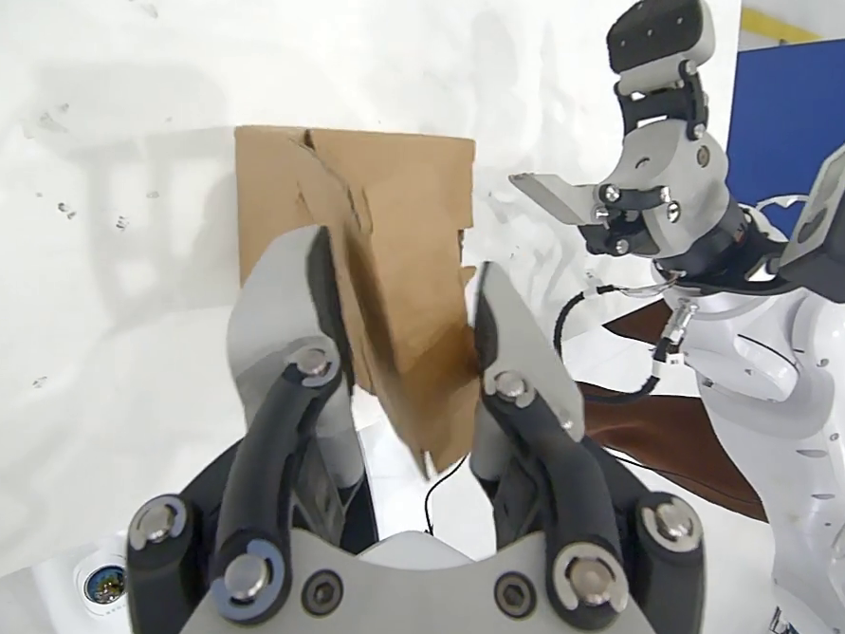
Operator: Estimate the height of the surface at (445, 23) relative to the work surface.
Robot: about 0 mm
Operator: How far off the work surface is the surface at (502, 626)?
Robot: about 209 mm
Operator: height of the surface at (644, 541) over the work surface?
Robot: about 211 mm
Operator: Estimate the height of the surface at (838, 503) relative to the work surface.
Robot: about 205 mm
